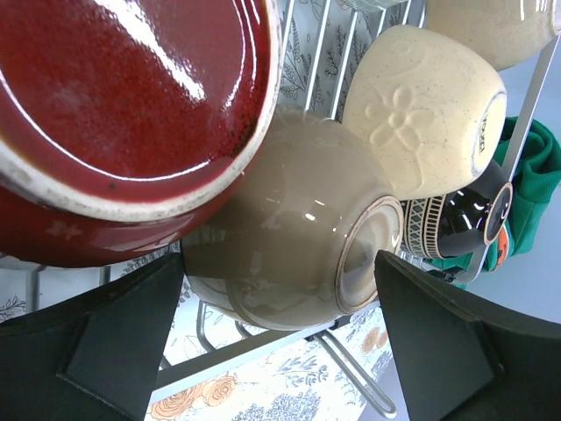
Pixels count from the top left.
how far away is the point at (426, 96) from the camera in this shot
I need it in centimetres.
Maybe 17.7 centimetres.

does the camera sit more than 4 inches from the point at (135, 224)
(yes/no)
No.

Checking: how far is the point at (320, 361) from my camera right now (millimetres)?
Estimated at 366 millimetres.

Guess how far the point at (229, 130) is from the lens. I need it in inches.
The depth is 2.8 inches.

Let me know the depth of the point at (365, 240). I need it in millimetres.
It's roughly 135 millimetres from the lens.

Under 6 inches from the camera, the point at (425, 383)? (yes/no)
Yes.

